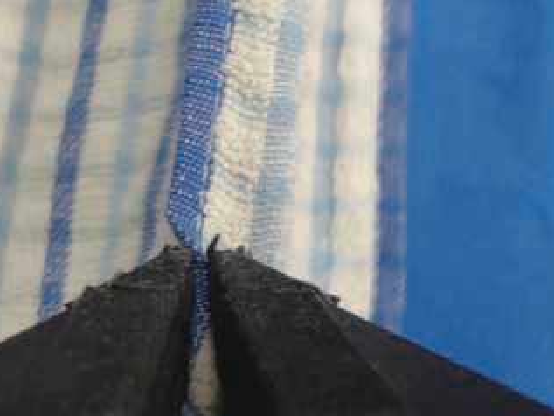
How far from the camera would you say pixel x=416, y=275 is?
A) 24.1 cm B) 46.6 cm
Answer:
A
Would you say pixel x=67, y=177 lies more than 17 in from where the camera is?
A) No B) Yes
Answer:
A
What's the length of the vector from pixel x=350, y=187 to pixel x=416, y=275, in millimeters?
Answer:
24 mm
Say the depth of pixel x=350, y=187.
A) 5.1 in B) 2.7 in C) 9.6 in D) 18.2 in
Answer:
C
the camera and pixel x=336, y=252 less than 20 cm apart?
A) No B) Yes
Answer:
A
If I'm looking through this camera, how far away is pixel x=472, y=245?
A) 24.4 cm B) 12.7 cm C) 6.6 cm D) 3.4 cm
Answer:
A
